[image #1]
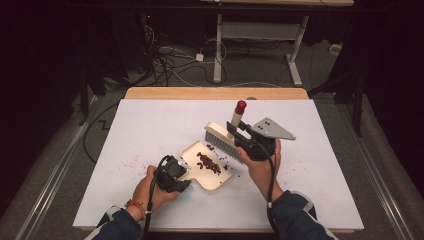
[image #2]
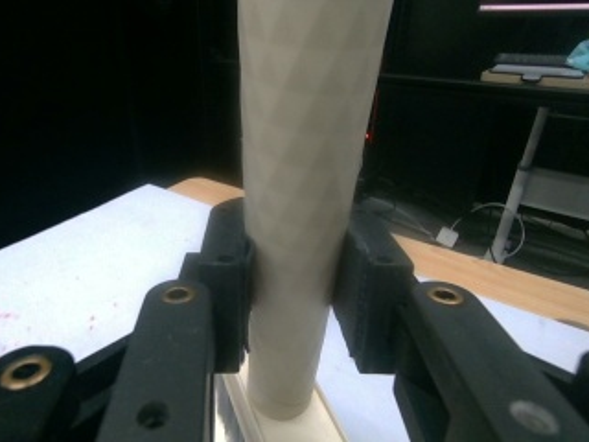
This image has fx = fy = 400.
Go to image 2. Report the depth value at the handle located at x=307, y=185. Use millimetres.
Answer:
75
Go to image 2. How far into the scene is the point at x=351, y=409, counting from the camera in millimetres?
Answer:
278
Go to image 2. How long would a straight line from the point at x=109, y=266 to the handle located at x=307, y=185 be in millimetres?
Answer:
396
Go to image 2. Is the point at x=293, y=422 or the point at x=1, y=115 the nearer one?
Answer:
point at x=293, y=422
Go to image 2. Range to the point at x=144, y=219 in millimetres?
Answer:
501
